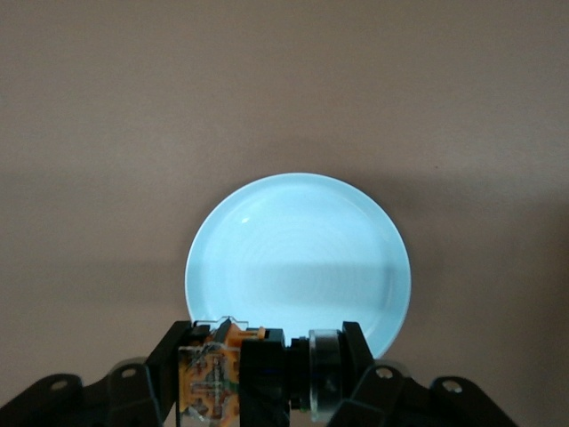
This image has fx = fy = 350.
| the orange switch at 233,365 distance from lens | 12.8 centimeters |
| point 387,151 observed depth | 29.0 centimeters |
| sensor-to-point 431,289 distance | 30.7 centimeters |
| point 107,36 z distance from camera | 27.6 centimeters |
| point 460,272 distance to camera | 30.5 centimeters |
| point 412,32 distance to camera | 27.8 centimeters |
